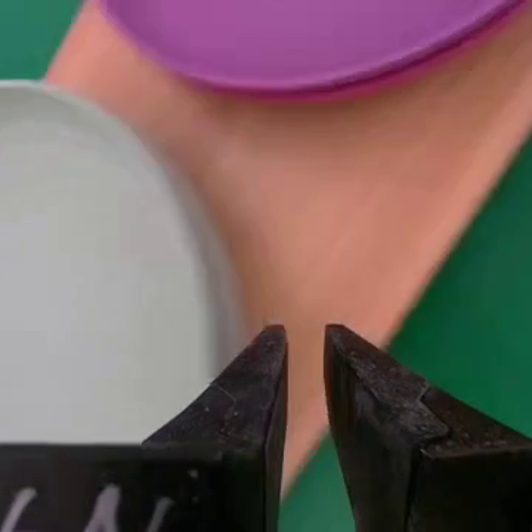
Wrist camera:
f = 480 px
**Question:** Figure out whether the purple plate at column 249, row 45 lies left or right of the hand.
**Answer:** left

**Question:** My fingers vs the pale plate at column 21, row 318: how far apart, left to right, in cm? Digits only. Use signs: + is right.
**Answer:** -9.2

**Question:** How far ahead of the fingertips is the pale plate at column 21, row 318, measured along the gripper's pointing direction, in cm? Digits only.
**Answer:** 4.9

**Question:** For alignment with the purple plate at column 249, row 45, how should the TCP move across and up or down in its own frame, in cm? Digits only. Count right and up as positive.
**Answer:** (-1.6, 7.3)

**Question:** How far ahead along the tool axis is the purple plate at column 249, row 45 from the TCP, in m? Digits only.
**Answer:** 0.087

